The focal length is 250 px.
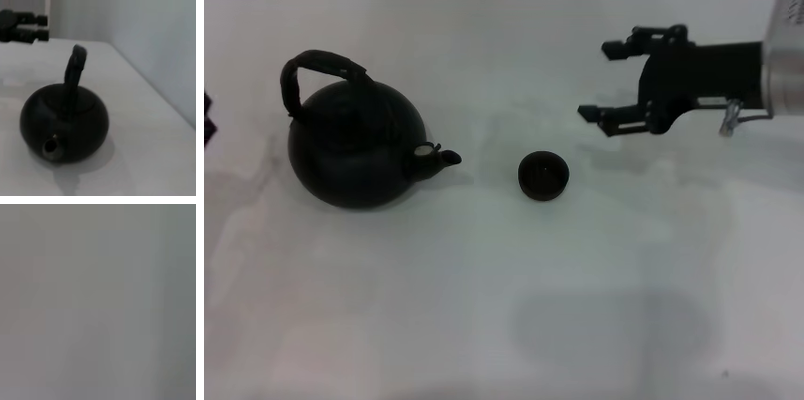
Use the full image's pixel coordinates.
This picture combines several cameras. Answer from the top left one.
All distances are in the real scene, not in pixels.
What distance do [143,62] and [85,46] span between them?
0.21 metres

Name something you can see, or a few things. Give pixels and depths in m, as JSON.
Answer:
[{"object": "handle", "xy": [74, 71], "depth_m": 0.304}, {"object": "teapot", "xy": [65, 122], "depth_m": 0.318}]

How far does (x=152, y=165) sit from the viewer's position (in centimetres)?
38.6

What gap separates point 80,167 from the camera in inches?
14.26

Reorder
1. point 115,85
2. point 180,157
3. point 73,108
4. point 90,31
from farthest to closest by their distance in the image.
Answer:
point 90,31, point 115,85, point 180,157, point 73,108

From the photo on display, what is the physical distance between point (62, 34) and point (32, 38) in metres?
0.76

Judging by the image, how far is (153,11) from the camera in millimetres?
563

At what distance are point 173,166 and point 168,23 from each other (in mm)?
301

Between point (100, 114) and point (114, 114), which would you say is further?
point (114, 114)

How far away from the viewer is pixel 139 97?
552 millimetres

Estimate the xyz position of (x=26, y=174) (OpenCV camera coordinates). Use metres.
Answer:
(-0.096, 0.102, 0.338)

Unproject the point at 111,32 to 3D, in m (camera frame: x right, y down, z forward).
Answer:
(0.042, -0.200, 0.750)

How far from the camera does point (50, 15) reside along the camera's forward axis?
123.0 centimetres

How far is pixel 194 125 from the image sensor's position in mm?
487

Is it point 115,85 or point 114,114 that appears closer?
point 114,114

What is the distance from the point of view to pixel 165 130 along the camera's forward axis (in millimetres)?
467

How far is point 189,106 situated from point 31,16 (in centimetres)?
34.7

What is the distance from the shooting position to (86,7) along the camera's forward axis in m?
0.88
